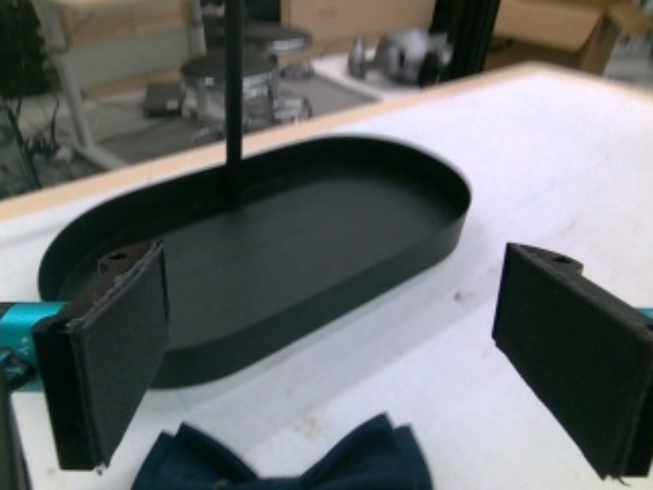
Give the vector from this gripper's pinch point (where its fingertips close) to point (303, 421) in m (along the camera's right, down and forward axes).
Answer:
(-0.011, 0.075, 0.093)

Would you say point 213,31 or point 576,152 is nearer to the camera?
point 576,152

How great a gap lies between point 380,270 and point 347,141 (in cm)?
16.8

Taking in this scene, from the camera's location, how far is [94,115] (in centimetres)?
215.9

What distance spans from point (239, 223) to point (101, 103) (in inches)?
93.73

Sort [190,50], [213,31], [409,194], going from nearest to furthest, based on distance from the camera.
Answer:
1. [409,194]
2. [190,50]
3. [213,31]

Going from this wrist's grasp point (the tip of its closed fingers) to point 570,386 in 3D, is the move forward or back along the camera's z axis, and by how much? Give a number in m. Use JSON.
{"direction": "back", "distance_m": 0.032}

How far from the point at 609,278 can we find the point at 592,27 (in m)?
1.905

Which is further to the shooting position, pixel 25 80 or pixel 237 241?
pixel 25 80

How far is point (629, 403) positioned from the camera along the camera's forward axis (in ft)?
0.227

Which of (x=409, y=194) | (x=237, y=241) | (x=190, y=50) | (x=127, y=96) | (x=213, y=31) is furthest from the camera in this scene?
(x=127, y=96)

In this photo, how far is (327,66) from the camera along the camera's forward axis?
2829 mm

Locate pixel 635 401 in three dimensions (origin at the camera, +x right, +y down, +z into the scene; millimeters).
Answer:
(45, 23, 68)

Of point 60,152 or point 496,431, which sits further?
point 60,152

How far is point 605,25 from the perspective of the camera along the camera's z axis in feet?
6.058

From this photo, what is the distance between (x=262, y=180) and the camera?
370 millimetres

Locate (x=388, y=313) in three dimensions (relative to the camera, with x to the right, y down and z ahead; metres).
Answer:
(0.036, 0.041, 0.267)

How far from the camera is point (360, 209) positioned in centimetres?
35.5

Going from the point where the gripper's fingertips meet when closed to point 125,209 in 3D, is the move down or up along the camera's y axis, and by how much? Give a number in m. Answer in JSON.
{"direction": "up", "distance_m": 0.032}

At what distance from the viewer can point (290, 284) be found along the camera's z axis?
0.919 feet

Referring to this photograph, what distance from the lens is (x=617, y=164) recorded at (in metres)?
0.444

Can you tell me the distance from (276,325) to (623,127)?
1.618 feet

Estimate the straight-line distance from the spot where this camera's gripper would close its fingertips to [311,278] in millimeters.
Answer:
173

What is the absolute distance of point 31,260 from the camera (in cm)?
28.3

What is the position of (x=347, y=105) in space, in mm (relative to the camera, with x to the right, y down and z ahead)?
(106, -727, 2322)

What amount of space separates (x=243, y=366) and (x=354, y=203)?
178 millimetres

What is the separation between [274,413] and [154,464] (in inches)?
2.25
